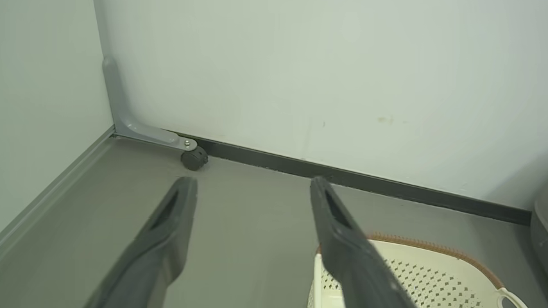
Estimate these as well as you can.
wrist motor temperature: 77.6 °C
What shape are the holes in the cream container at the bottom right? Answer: The holes are small and round.
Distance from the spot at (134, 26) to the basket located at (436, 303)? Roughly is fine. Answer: About 815 mm.
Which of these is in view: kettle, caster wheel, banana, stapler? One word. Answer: Wheel
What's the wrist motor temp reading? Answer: It reads 77.6 °C.
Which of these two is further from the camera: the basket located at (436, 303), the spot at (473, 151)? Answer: The spot at (473, 151).
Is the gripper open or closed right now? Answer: The gripper is open.
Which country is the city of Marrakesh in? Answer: Marrakesh is in Morocco.
